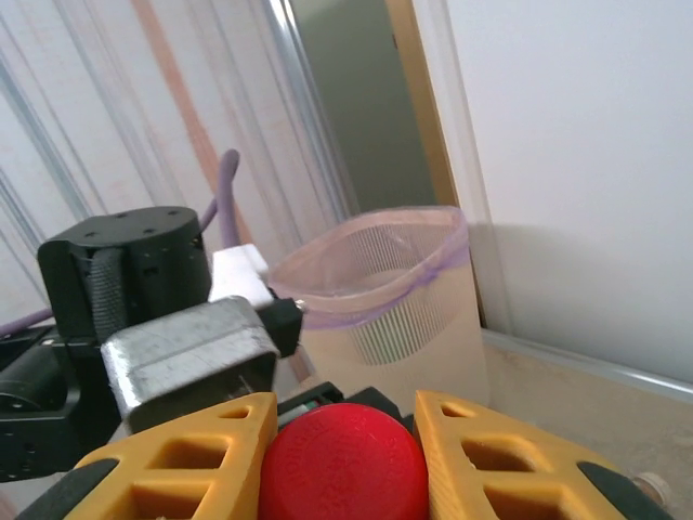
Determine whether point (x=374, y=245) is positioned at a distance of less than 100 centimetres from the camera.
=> yes
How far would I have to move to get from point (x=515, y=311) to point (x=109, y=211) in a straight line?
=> about 76.1 centimetres
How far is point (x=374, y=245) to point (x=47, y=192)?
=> about 51.1 centimetres
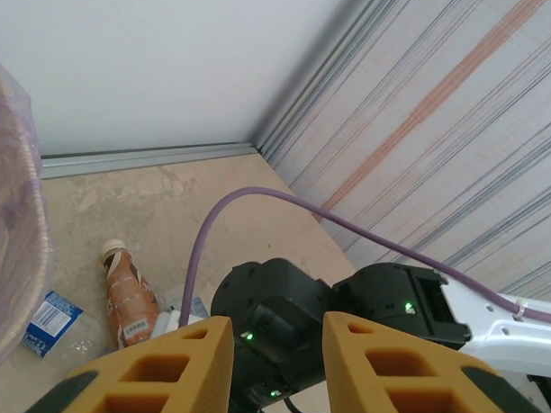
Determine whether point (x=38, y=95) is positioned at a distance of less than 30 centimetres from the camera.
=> no
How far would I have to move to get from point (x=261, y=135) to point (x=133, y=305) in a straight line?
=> about 70.5 centimetres
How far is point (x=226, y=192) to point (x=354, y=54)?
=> about 45.8 centimetres
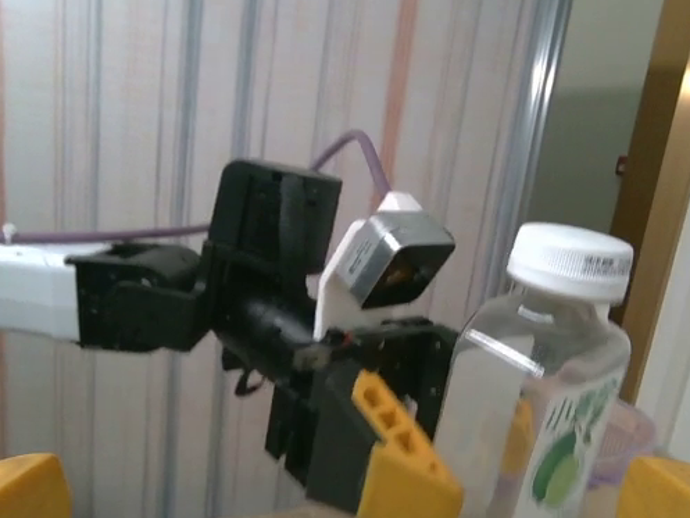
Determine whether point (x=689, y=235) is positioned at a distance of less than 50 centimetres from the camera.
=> no
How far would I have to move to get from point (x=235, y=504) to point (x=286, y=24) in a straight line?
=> about 73.2 centimetres
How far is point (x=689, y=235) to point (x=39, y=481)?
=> about 83.2 centimetres
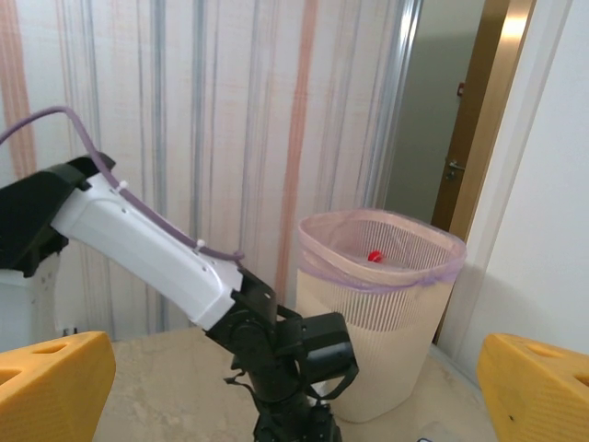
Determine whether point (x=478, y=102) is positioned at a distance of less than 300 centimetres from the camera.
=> yes
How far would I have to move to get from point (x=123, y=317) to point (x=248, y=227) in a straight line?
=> about 34.1 centimetres
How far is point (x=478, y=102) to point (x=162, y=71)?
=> about 173.7 centimetres
